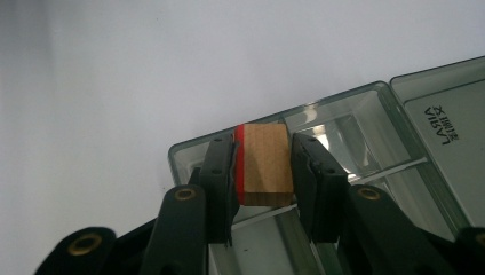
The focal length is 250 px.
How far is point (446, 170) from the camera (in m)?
0.150
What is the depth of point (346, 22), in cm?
20.7
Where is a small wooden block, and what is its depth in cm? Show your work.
Pixel: (263, 165)
Endpoints: (261, 124), (265, 205)
Size in the image = √((265 − 261)² + (205 − 124)²) = 81 px
Real size ≈ 3.0 cm
Depth = focal length × real size / size in the image = 250 × 3.0 / 81 = 9.3 cm
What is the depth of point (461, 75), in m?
0.171
